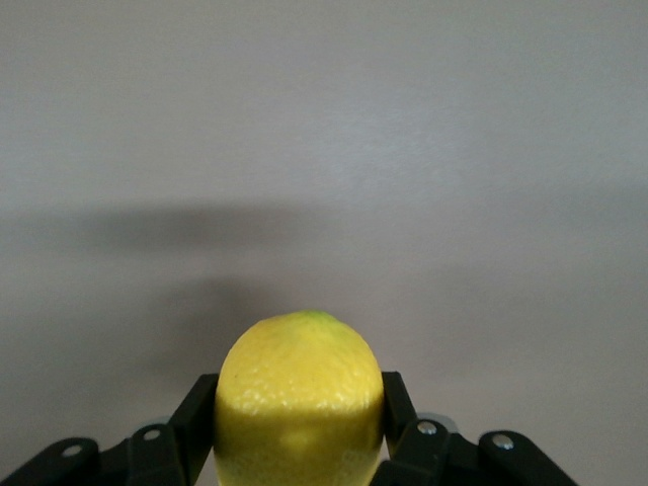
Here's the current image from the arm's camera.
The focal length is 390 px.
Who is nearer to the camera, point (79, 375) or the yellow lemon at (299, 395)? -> yellow lemon at (299, 395)
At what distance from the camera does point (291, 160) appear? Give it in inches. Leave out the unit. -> 10.2
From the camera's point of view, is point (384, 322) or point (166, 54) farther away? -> point (384, 322)
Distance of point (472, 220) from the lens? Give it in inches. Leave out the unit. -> 10.9
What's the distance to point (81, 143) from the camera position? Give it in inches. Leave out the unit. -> 9.7
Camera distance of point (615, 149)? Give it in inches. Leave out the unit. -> 10.7
